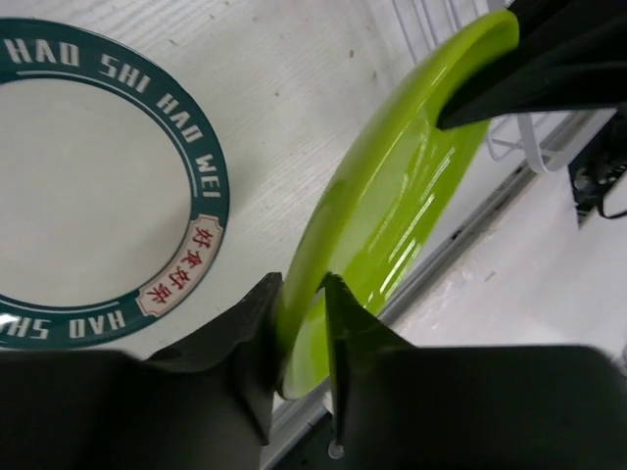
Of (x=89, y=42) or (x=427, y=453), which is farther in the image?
(x=89, y=42)

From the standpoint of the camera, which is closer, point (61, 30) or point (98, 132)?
point (61, 30)

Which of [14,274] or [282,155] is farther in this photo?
[282,155]

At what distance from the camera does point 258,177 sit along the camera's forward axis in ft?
0.913

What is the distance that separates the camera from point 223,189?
25.1 cm

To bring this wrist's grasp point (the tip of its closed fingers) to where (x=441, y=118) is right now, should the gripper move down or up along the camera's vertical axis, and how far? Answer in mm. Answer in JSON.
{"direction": "up", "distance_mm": 66}

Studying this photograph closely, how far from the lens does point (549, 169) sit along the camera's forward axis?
27.2 centimetres

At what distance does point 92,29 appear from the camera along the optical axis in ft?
0.685

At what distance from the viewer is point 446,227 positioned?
39.7 centimetres

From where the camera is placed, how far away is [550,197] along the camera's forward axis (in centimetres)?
47.4

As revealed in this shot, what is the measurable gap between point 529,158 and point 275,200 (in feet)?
0.590

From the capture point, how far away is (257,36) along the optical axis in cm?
25.3

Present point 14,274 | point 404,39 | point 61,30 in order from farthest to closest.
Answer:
point 404,39 → point 14,274 → point 61,30

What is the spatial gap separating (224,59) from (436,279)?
11.59 inches

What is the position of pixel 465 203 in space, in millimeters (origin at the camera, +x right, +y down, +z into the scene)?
(158, -40, 405)

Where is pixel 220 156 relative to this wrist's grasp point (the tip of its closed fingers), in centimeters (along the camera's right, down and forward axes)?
(-5.5, -7.0, 9.4)

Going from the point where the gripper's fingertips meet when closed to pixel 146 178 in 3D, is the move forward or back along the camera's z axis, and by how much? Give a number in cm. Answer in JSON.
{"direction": "forward", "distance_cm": 8.6}

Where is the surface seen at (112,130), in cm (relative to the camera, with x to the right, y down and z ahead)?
(-11.8, -6.4, 22.0)

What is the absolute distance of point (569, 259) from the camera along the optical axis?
0.541 meters

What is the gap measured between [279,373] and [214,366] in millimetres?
63

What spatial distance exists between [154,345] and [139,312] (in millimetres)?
37

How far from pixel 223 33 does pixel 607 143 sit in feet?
1.645

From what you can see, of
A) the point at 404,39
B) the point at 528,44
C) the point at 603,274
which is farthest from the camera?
the point at 603,274

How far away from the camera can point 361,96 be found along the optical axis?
305 mm

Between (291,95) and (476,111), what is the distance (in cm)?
15.8

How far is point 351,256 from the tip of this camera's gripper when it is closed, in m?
0.036

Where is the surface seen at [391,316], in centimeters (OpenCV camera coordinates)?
(7.7, 7.8, 39.1)
